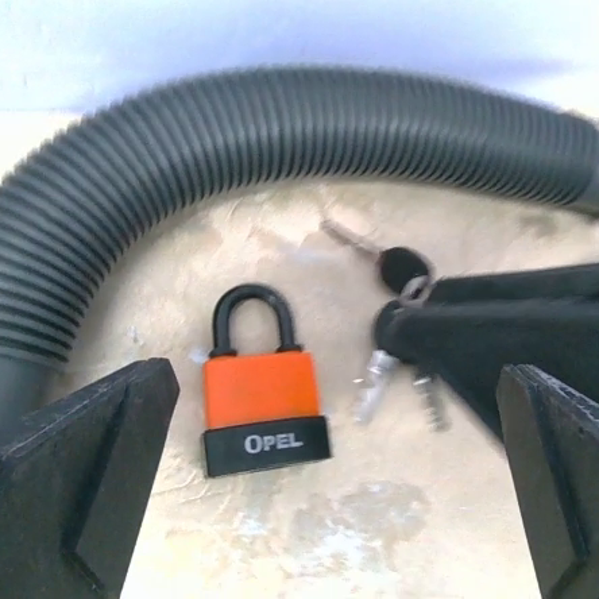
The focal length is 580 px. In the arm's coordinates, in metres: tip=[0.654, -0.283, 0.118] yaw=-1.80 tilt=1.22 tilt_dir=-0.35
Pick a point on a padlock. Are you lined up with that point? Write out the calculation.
Padlock: at (266, 433)
Where the gripper would land, going straight down: (279, 410)
Offset right in the picture ≈ -0.004 m
Offset up in the picture ≈ -0.008 m
Picture right, in the arm's axes = (cos(yaw), sin(yaw)) = (cos(-1.80), sin(-1.80)) = (-0.227, -0.974)
Picture up, in the arm's axes = (-sin(yaw), cos(yaw)) = (0.974, -0.227)
Move = offset right * picture right + offset up * picture up = -0.004 * (-0.227, -0.974) + (-0.008) * (0.974, -0.227) = (-0.007, 0.006) m
Goal = tip + move = (0.654, -0.283) + (-0.007, 0.006) = (0.647, -0.277) m
Distance to move = sqrt((-0.007)^2 + 0.006^2) = 0.009 m
Lined up (within 0.02 m)? 0.009 < 0.02, so yes
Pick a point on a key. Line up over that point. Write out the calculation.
Key: at (401, 265)
Where the gripper would land, going straight down: (279, 410)
Offset right in the picture ≈ 0.054 m
Offset up in the picture ≈ 0.068 m
Picture right, in the arm's axes = (cos(yaw), sin(yaw)) = (cos(-1.80), sin(-1.80)) = (-0.227, -0.974)
Picture up, in the arm's axes = (-sin(yaw), cos(yaw)) = (0.974, -0.227)
Move = offset right * picture right + offset up * picture up = 0.054 * (-0.227, -0.974) + 0.068 * (0.974, -0.227) = (0.054, -0.068) m
Goal = tip + move = (0.654, -0.283) + (0.054, -0.068) = (0.708, -0.351) m
Distance to move = sqrt(0.054^2 + (-0.068)^2) = 0.087 m
Lined up to begin with (within 0.02 m)? 0.087 >= 0.02, so no
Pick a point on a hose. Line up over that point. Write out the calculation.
Hose: at (219, 132)
Where the gripper would land, going straight down: (279, 410)
Offset right in the picture ≈ -0.032 m
Offset up in the picture ≈ 0.095 m
Picture right, in the arm's axes = (cos(yaw), sin(yaw)) = (cos(-1.80), sin(-1.80)) = (-0.227, -0.974)
Picture up, in the arm's axes = (-sin(yaw), cos(yaw)) = (0.974, -0.227)
Move = offset right * picture right + offset up * picture up = -0.032 * (-0.227, -0.974) + 0.095 * (0.974, -0.227) = (0.100, 0.010) m
Goal = tip + move = (0.654, -0.283) + (0.100, 0.010) = (0.754, -0.273) m
Distance to move = sqrt(0.100^2 + 0.010^2) = 0.100 m
Lined up to begin with (within 0.02 m)? 0.100 >= 0.02, so no
